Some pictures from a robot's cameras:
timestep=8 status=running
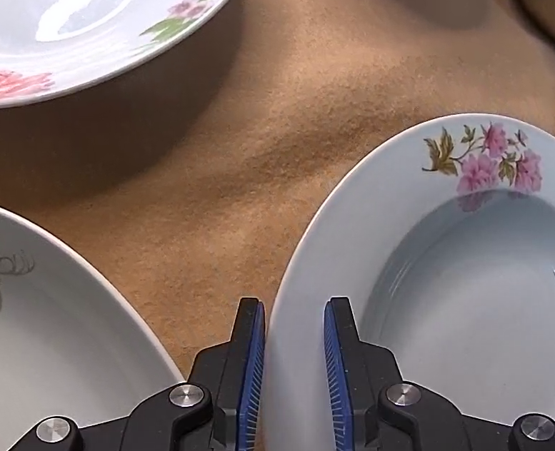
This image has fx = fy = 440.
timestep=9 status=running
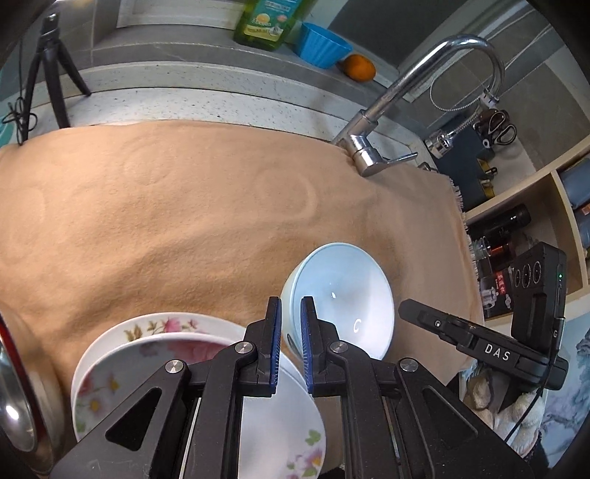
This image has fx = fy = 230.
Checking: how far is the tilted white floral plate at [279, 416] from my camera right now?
Somewhere near 131 millimeters.
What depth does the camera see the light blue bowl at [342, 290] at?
The camera is 179 millimeters from the light blue bowl at [342, 290].
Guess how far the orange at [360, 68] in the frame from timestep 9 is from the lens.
It's about 341 millimeters away.
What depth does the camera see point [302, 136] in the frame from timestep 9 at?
Maybe 294 millimeters.
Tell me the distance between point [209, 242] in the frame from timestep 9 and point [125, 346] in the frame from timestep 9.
Around 114 millimeters, point to point.
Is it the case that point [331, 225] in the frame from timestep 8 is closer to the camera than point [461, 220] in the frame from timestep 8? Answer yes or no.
Yes.
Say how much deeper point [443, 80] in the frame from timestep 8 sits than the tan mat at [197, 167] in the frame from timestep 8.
Around 36 millimeters deeper.
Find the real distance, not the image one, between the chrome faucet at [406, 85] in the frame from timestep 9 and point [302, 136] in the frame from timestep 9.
The distance is about 167 millimeters.
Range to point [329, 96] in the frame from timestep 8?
Maybe 171 millimeters.
